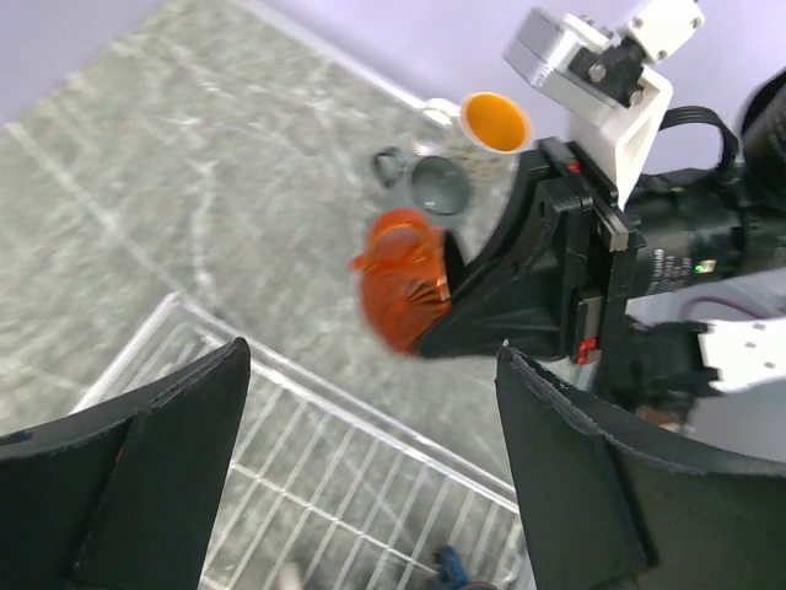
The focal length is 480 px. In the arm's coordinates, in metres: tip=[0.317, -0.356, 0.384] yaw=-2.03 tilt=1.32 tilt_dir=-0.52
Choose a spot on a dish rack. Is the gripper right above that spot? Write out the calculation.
Dish rack: pixel (337, 491)
Where the gripper would land: (291, 463)
Offset right in the picture ≈ 0.047 m
Offset up in the picture ≈ -0.023 m
Picture right, in the arm's axes = (cos(yaw), sin(yaw)) = (cos(-2.03), sin(-2.03)) = (-0.443, -0.896)
Picture up, in the arm's axes = (-sin(yaw), cos(yaw)) = (0.896, -0.443)
Move = offset right × picture right + offset up × picture up = 0.047 × (-0.443, -0.896) + (-0.023) × (0.896, -0.443) = (-0.041, -0.032) m
Goal = tip + move = (0.317, -0.356) + (-0.041, -0.032) = (0.276, -0.388) m
Length of the move = √((-0.041)² + (-0.032)²) = 0.052 m
Lined up (within 0.02 m)? 0.052 ≥ 0.02, so no
